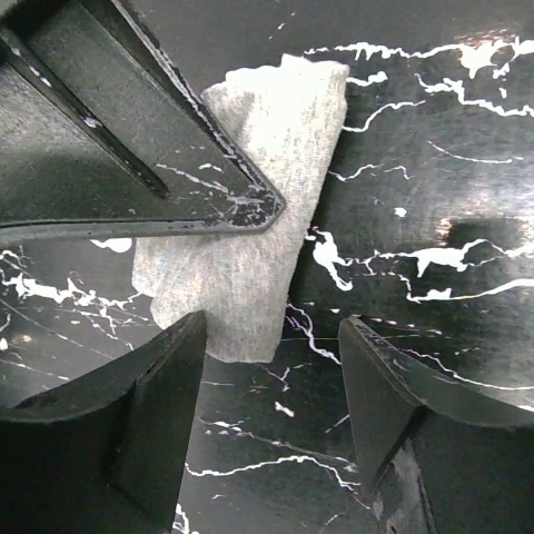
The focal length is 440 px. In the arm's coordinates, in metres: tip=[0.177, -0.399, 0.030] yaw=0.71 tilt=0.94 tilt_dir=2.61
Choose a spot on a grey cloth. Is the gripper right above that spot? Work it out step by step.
Grey cloth: pixel (283, 111)
Where the gripper would land: (270, 327)
Error right in the image ≈ 0.009 m
Error up in the image ≈ 0.067 m
Image right, in the arm's axes = (cos(yaw), sin(yaw)) = (cos(0.71), sin(0.71)) = (0.758, 0.652)
Image up, in the arm's axes = (-sin(yaw), cos(yaw)) = (-0.652, 0.758)
Move = error right * image right + error up * image up = 0.009 * (0.758, 0.652) + 0.067 * (-0.652, 0.758) = (-0.037, 0.057) m
Goal = tip + move = (0.177, -0.399) + (-0.037, 0.057) = (0.140, -0.342) m
Distance to move = sqrt((-0.037)^2 + 0.057^2) = 0.068 m
Lined up (within 0.02 m)? 0.068 >= 0.02, so no
